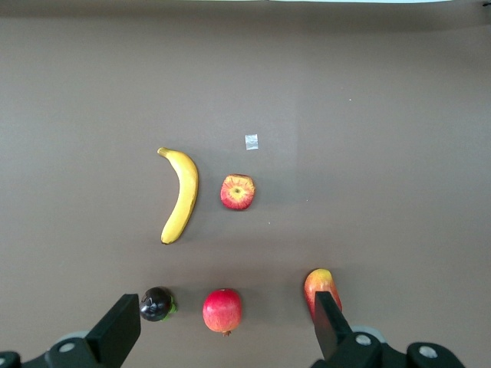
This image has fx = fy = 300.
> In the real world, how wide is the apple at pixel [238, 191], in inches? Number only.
2.5
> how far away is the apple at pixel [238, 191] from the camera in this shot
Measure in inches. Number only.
21.5
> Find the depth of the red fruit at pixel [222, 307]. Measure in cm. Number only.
55.1
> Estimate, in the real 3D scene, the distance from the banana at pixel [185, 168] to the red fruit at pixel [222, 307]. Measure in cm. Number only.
27.1
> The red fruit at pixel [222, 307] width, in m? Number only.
0.072
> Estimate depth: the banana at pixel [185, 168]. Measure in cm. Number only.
57.3
